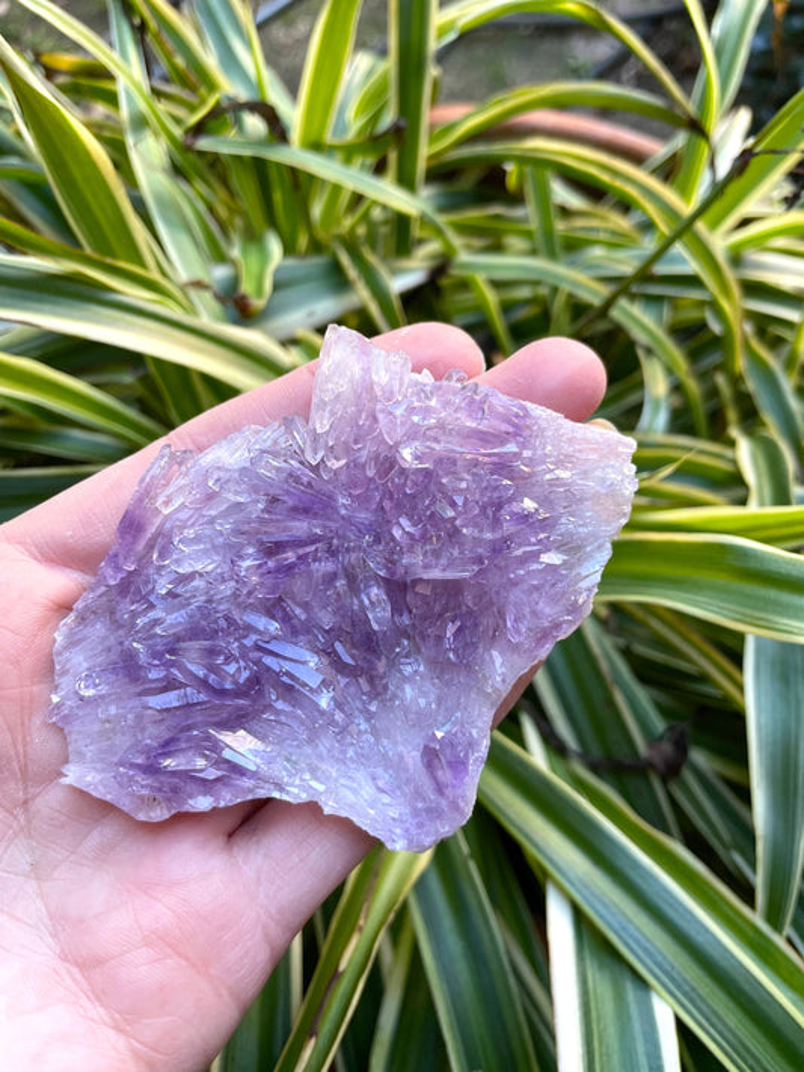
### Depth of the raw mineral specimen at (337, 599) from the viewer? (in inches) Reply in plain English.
The raw mineral specimen at (337, 599) is at a depth of 8.9 in.

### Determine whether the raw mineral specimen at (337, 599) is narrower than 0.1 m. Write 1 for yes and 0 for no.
1

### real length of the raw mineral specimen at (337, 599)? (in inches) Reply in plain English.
End to end, the raw mineral specimen at (337, 599) spans about 4.1 in.

